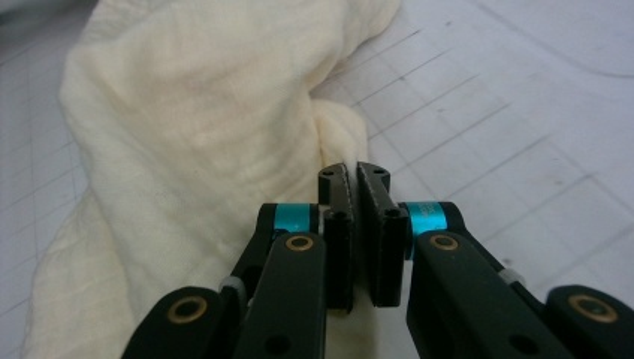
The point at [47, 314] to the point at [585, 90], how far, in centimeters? 22.3 centimeters.
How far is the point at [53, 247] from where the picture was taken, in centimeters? 14.4 centimeters.
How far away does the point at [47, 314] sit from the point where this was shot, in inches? 4.7 inches.
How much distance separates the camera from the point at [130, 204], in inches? 5.4 inches.
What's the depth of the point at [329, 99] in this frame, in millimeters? 149 millimeters.
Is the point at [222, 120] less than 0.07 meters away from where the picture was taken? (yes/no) No.
